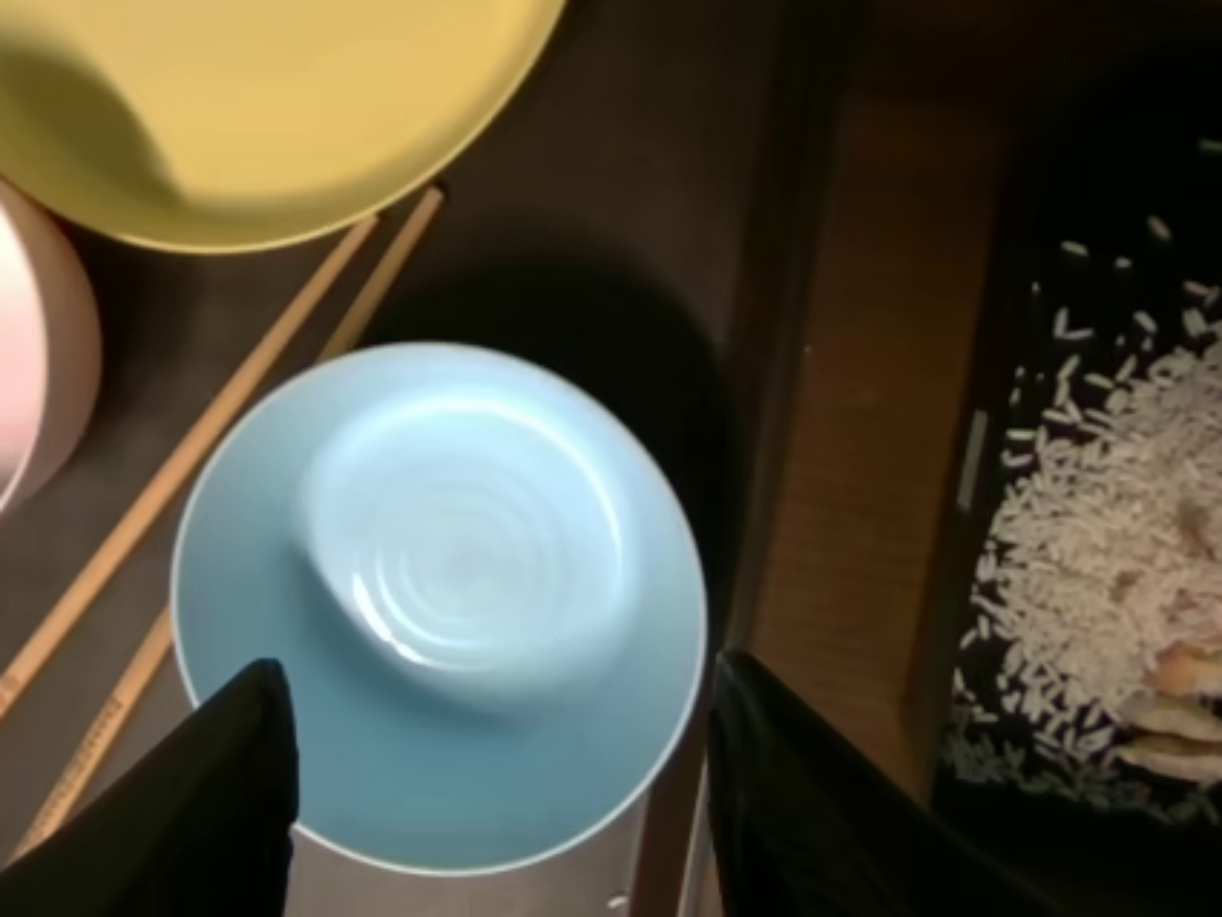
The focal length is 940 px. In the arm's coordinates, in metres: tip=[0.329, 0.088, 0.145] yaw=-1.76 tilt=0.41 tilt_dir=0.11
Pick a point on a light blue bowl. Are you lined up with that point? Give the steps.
Light blue bowl: at (449, 789)
Going straight down, the gripper lands at: (559, 507)
Gap right in the picture ≈ -0.026 m
Gap up in the picture ≈ -0.069 m
Picture right, in the arm's axes = (cos(yaw), sin(yaw)) = (cos(-1.76), sin(-1.76)) = (-0.188, -0.982)
Picture up, in the arm's axes = (-sin(yaw), cos(yaw)) = (0.982, -0.188)
Move = gap right × picture right + gap up × picture up = -0.026 × (-0.188, -0.982) + (-0.069) × (0.982, -0.188) = (-0.063, 0.039) m
Target = tip + move = (0.329, 0.088) + (-0.063, 0.039) = (0.266, 0.127) m
Length of the move = √((-0.063)² + 0.039²) = 0.074 m
Lined up (within 0.02 m)? 0.074 ≥ 0.02, so no
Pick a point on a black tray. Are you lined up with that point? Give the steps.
Black tray: at (611, 260)
Going straight down, the gripper lands at: (559, 507)
Gap right in the picture ≈ 0.012 m
Gap up in the picture ≈ 0.064 m
Picture right, in the arm's axes = (cos(yaw), sin(yaw)) = (cos(-1.76), sin(-1.76)) = (-0.188, -0.982)
Picture up, in the arm's axes = (-sin(yaw), cos(yaw)) = (0.982, -0.188)
Move = gap right × picture right + gap up × picture up = 0.012 × (-0.188, -0.982) + 0.064 × (0.982, -0.188) = (0.061, -0.024) m
Target = tip + move = (0.329, 0.088) + (0.061, -0.024) = (0.390, 0.064) m
Length of the move = √(0.061² + (-0.024)²) = 0.066 m
Lined up (within 0.02 m)? 0.066 ≥ 0.02, so no
